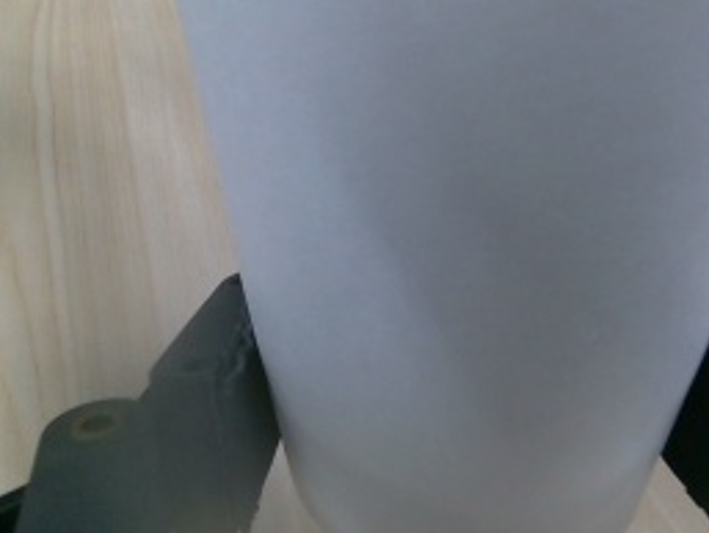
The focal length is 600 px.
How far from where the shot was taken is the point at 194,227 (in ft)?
0.566

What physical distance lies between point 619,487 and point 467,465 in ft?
0.075

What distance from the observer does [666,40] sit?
0.035m

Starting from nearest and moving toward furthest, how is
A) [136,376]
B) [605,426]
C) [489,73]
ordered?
[489,73] → [605,426] → [136,376]

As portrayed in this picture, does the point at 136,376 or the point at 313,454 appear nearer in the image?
the point at 313,454

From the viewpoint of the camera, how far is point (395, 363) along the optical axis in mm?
56

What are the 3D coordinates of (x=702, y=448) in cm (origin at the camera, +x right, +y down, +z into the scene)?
(4.5, 2.4, 7.4)

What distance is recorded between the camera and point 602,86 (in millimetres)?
37

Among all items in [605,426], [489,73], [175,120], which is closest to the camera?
[489,73]

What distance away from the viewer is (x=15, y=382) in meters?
0.134

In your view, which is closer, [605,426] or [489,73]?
[489,73]

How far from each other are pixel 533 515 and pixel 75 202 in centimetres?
15.2

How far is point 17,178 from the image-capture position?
17.9 centimetres

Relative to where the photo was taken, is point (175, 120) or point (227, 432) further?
point (175, 120)

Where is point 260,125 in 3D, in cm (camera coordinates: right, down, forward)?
(-0.7, -1.1, 4.8)

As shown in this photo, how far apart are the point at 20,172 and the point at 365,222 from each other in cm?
16.6

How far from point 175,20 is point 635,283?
0.832ft

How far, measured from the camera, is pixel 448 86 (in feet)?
0.126

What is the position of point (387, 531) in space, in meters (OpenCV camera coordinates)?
(0.004, 0.033, 0.075)

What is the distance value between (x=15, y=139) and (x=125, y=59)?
5.8 cm

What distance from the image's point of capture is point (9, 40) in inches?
9.07

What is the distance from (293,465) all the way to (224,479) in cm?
1.5

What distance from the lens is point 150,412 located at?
0.067 meters
